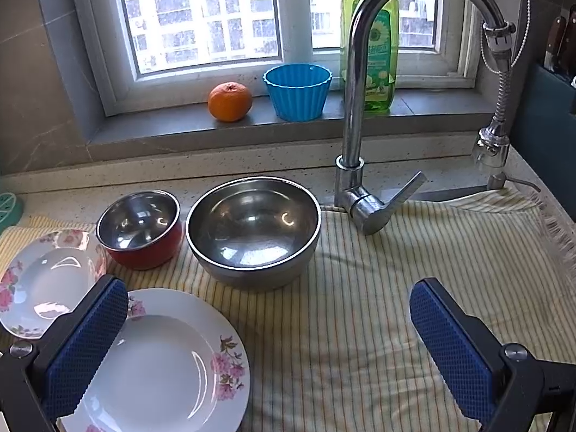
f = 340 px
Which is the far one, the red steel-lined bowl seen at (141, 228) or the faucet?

the red steel-lined bowl

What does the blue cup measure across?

3.7 inches

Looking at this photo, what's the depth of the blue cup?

19.4 inches

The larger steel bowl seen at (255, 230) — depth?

15.4 inches

